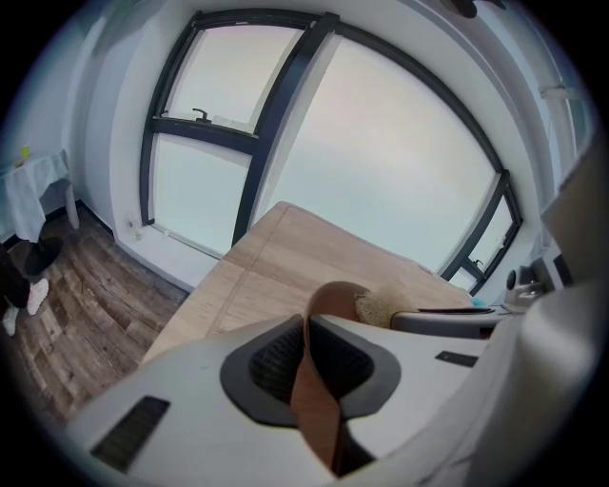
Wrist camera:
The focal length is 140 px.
the spot at pixel (252, 138) depth - 23.0 in.
the spot at pixel (308, 207) compared to the spot at pixel (375, 255), nearer - The spot at pixel (375, 255).
nearer the camera, the spot at pixel (187, 133) or the spot at pixel (295, 234) - The spot at pixel (295, 234).
the spot at pixel (252, 138) → the spot at pixel (308, 207) length - 18.3 in.
measured depth of the spot at pixel (203, 219) - 32.9 in.
depth of the spot at pixel (385, 137) - 23.6 in.
